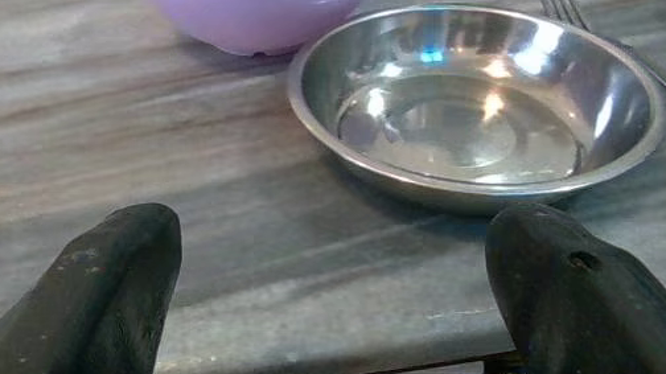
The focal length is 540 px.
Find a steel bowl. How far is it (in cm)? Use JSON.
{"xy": [475, 105], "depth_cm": 24.0}
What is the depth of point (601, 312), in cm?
6.6
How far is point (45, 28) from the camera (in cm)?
33.0
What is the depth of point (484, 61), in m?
0.250
